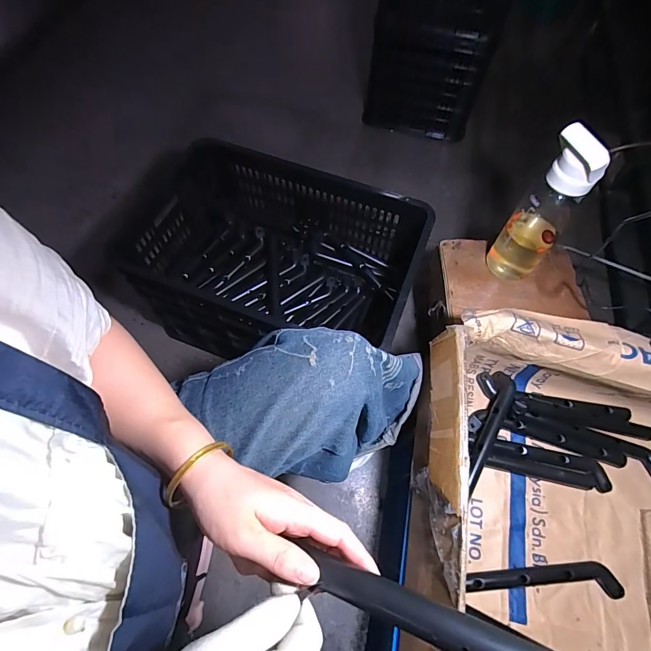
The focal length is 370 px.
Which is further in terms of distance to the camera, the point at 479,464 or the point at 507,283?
the point at 507,283

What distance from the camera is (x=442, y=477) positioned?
1.577ft

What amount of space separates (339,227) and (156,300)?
433 millimetres

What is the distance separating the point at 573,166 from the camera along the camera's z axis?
1.735 ft

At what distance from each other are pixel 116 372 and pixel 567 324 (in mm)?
596

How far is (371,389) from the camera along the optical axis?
1.378ft

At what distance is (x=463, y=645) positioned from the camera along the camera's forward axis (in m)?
0.219

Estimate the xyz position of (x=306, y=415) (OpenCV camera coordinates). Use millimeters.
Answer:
(-21, 99, 406)

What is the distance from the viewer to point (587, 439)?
58.8 centimetres

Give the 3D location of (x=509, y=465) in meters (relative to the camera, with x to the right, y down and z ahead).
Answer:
(0.290, 0.220, 0.581)

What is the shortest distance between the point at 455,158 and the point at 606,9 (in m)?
0.626

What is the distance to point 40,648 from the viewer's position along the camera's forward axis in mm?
198

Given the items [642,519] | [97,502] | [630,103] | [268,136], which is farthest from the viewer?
[268,136]

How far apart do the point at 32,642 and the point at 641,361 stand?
0.688 m

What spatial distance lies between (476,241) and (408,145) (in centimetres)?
67.9

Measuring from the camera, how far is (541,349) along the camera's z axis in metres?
0.552

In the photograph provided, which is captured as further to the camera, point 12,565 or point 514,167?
point 514,167

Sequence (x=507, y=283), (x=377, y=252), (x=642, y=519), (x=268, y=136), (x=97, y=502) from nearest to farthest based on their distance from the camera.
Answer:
(x=97, y=502)
(x=642, y=519)
(x=507, y=283)
(x=377, y=252)
(x=268, y=136)

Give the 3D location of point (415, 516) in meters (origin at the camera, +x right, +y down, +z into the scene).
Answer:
(0.131, 0.276, 0.535)

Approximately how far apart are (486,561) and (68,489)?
551 millimetres

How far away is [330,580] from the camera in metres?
0.260

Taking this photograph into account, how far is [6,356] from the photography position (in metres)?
0.197

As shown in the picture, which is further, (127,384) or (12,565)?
(127,384)
